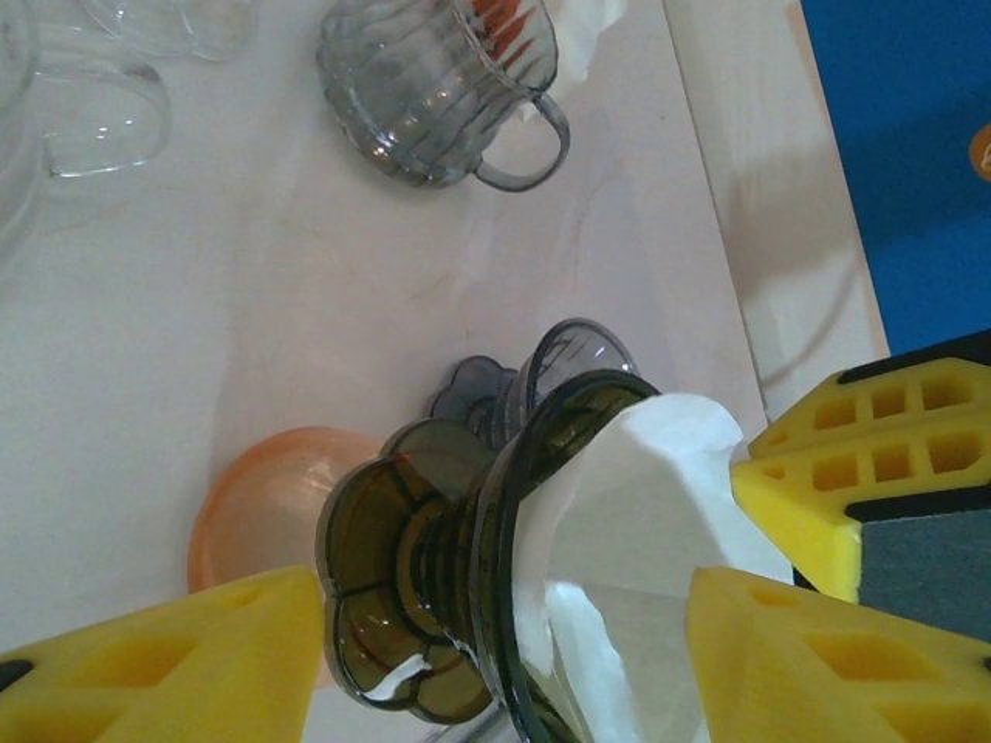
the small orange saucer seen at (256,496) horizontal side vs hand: left
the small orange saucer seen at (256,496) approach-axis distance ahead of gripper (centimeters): 13.0
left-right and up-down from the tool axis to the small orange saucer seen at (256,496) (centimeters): 10.0 left, 8.1 down
